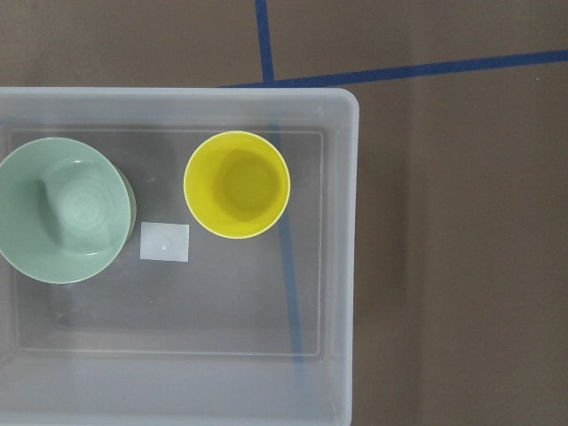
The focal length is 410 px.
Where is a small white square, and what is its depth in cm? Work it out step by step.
Location: (166, 241)
Endpoints: (139, 240), (189, 243)
Apparent span = √((189 - 139)² + (243 - 240)²) = 50 px
True span ≈ 4.7 cm
Distance from the camera = focal length · true span / apparent span = 410 · 4.7 / 50 = 38.5 cm
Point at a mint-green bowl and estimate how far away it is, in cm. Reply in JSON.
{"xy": [65, 208], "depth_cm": 38.5}
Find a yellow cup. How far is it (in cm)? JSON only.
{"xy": [238, 184], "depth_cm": 38.0}
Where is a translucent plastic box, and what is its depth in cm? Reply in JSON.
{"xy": [343, 267], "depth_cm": 29.8}
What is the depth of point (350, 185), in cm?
28.4
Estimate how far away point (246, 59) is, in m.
0.373
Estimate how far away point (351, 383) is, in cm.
28.0
